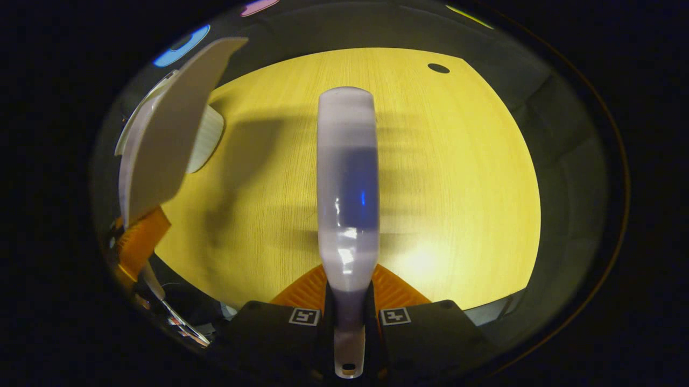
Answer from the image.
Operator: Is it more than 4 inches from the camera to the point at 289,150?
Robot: yep
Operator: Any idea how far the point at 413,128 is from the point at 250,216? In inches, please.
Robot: 12.0 inches
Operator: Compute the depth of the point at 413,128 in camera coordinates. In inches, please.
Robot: 9.2 inches
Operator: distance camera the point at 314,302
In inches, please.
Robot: 3.3 inches
